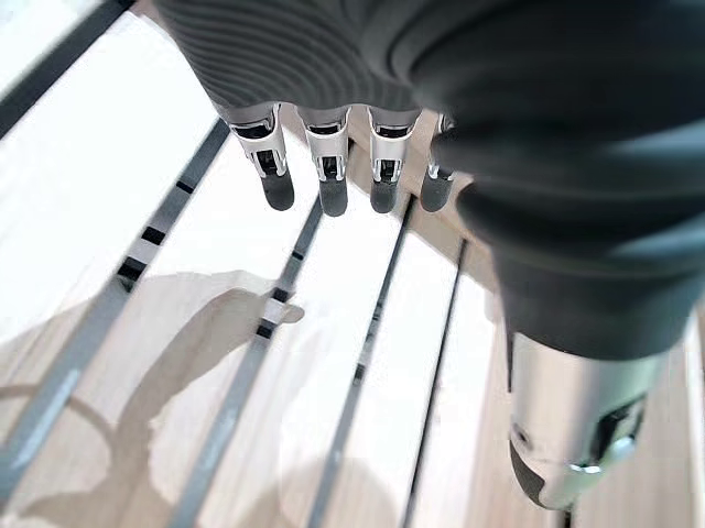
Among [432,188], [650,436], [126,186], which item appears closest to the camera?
[432,188]

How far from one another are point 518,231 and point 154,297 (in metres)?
0.19

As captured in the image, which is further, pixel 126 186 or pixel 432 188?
pixel 126 186

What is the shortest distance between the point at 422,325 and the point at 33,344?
0.25m

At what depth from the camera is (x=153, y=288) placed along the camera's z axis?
0.619 ft

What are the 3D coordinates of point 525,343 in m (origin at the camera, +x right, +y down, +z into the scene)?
(0.038, 0.014, 0.079)

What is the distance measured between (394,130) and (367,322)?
0.546 ft

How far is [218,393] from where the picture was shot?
0.20 meters

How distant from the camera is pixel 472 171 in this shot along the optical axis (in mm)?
63

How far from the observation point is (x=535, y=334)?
75 millimetres

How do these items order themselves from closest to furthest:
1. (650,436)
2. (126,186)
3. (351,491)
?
(126,186), (351,491), (650,436)

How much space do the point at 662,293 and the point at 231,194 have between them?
0.22 meters

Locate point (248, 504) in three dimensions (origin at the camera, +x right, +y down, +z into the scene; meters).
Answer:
(-0.065, 0.128, 0.202)

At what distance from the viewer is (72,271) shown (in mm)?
168

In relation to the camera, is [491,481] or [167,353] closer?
[167,353]

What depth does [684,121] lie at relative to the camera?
0.04 metres

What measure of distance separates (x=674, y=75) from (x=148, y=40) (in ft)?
0.84

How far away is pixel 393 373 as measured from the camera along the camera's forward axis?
28.3 centimetres

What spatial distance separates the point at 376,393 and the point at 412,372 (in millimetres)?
42

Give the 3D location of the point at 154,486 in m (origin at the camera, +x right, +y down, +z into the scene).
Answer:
(-0.104, 0.103, 0.175)

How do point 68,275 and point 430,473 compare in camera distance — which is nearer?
point 68,275

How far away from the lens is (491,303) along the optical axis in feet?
1.21

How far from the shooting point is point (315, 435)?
234 mm
